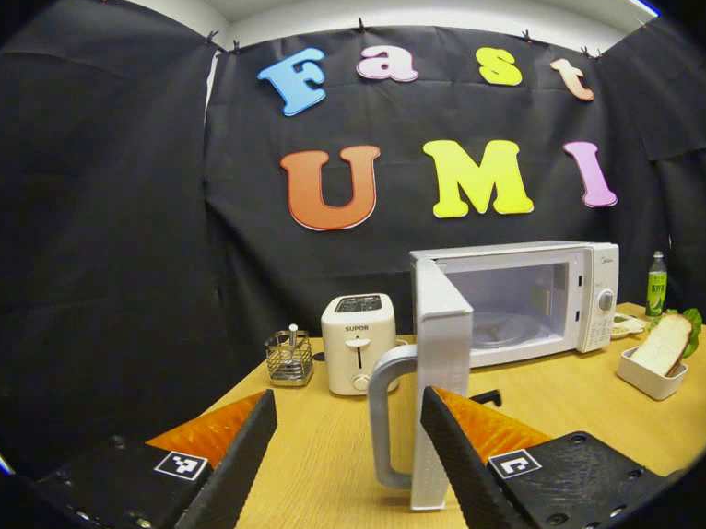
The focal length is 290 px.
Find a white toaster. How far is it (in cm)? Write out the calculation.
Position in the image: (360, 315)
Endpoints: (324, 346), (396, 342)
Size in the image = sqrt((396 - 324)^2 + (346 - 342)^2) = 72 px
Real size: about 11.0 cm
Distance from the camera = focal length * real size / size in the image = 290 * 11.0 / 72 = 44.3 cm
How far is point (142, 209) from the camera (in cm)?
60.8
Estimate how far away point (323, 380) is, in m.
0.499
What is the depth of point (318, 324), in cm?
85.5
